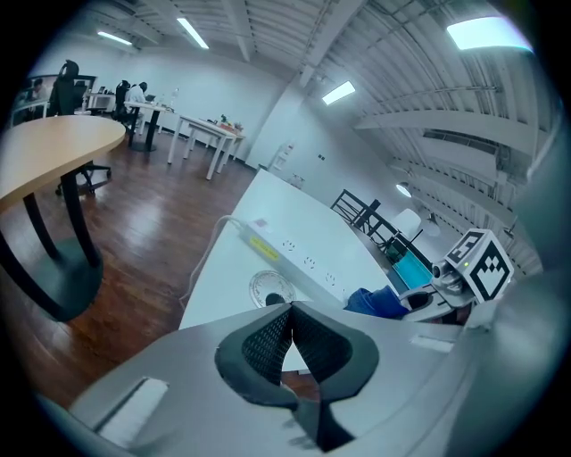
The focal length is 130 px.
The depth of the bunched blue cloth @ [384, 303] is 0.12 metres.
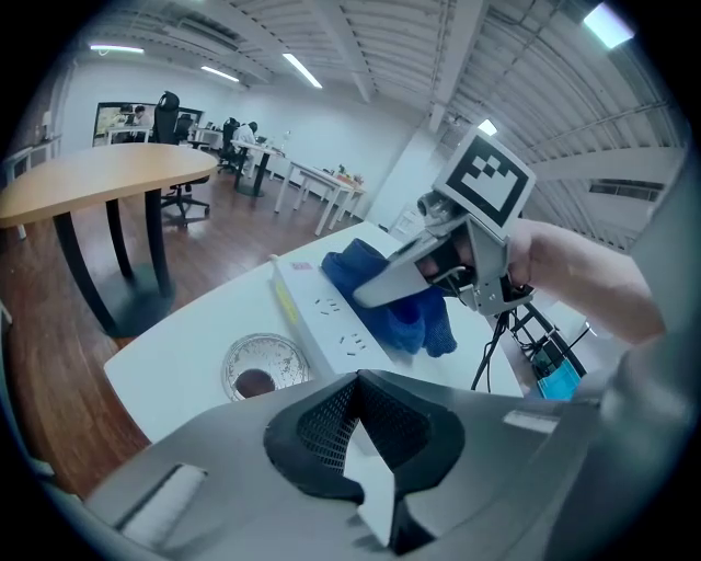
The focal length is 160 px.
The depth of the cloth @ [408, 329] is 0.15 metres.
